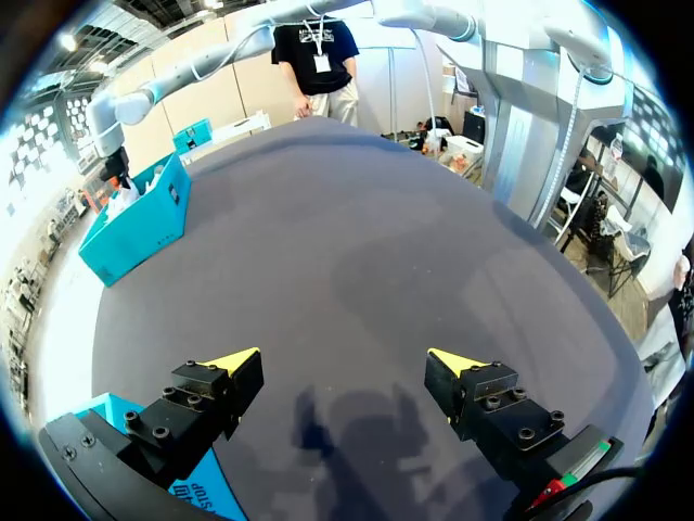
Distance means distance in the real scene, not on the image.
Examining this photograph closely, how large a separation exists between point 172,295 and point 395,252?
0.39m

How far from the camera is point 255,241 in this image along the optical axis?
0.39 m

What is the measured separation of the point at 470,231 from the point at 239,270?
0.40 m

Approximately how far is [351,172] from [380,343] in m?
0.41

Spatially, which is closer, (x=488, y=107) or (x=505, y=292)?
(x=505, y=292)

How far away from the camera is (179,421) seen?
4.2cm

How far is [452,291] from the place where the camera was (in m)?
0.29

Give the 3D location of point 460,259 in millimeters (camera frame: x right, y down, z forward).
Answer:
(175, -9, 318)

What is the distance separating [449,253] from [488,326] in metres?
0.13

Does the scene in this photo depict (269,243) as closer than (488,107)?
Yes

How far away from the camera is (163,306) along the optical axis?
12.17 inches

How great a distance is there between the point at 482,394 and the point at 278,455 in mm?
226

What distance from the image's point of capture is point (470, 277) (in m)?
0.30

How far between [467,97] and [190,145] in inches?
116.87

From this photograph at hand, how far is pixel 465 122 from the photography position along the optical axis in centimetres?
193.7

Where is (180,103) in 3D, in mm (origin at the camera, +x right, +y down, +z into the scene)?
(-1569, -1545, 1333)

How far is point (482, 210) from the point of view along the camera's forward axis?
0.39 metres

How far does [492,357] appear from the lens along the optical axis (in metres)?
0.22

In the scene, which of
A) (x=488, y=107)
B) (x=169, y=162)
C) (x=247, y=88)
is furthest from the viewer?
(x=247, y=88)

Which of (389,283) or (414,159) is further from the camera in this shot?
(414,159)

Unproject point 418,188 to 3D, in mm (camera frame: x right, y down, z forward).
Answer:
(154, -163, 449)

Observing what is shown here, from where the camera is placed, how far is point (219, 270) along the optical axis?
1.150 ft

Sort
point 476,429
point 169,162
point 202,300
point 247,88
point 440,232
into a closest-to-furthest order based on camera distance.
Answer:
point 476,429 < point 202,300 < point 440,232 < point 169,162 < point 247,88
